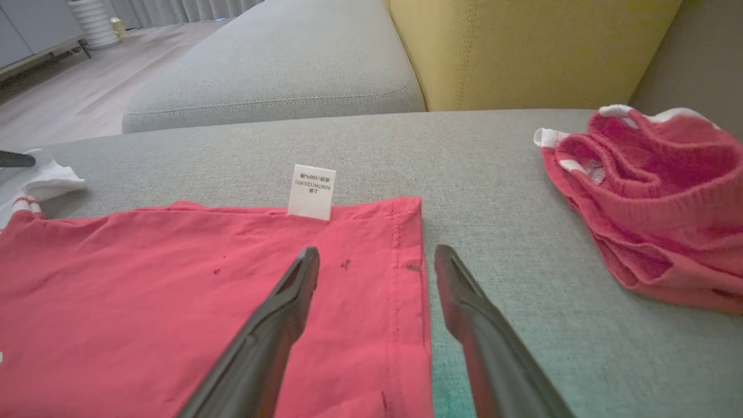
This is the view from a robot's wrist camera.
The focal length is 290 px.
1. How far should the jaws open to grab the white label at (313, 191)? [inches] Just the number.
1.0
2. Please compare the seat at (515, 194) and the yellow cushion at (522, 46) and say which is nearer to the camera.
seat
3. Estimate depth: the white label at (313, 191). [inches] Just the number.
7.1
